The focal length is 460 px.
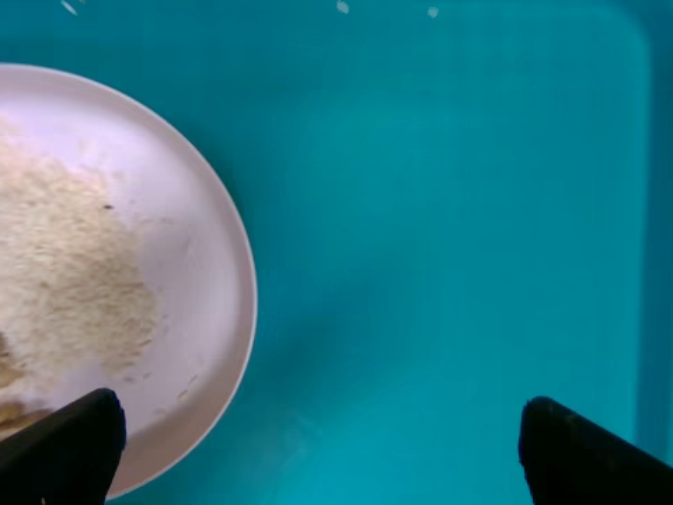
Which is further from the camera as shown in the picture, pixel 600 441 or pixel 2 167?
pixel 2 167

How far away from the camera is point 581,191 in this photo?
241 millimetres

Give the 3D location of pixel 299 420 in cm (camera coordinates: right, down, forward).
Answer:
(-1.9, 8.5, 23.0)

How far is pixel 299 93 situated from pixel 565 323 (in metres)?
0.185

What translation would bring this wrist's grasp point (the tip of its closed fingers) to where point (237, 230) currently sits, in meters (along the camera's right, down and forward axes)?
(-0.039, -0.043, 0.101)

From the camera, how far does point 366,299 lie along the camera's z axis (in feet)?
0.750

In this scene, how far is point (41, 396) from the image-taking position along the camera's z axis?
20.4 cm

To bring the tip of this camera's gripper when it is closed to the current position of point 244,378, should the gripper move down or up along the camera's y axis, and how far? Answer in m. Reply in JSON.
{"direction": "down", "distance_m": 0.028}

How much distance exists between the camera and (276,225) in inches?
8.50

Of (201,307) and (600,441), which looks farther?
(201,307)

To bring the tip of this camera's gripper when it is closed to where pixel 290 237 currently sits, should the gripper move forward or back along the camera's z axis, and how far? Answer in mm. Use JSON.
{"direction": "forward", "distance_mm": 123}

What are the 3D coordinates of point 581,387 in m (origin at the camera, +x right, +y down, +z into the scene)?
(0.137, 0.076, 0.256)

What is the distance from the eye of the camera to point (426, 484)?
24.8 centimetres

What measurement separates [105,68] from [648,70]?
0.868 ft

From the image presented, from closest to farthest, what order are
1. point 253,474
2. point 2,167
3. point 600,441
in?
point 600,441, point 2,167, point 253,474

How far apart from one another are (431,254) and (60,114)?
180 mm

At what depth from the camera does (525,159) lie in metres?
0.234

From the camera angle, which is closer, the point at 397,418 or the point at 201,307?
the point at 201,307

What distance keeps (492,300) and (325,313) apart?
0.088 m

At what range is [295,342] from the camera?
225 mm

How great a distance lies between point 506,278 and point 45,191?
223 millimetres

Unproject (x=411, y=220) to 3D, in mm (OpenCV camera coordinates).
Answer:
(37, -16, 227)

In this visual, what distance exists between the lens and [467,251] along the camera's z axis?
9.23 inches

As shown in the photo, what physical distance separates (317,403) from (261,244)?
86 mm

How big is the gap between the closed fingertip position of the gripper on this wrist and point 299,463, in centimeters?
15.8

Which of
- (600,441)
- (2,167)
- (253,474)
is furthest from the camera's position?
(253,474)

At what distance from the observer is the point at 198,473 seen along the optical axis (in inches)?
8.85
